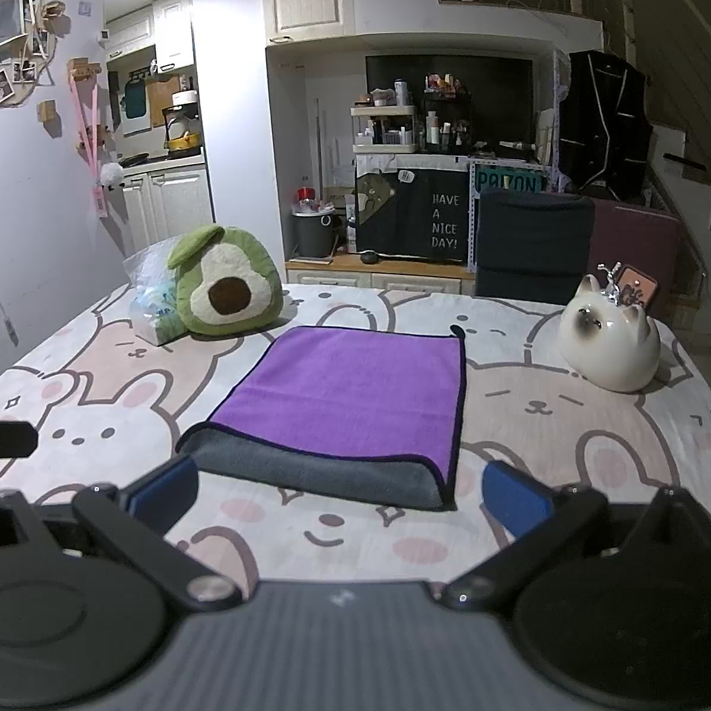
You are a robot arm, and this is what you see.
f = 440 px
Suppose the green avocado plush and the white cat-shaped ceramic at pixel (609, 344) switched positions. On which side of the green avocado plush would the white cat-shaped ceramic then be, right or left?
left
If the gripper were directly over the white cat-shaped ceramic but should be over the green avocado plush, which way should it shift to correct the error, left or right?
left
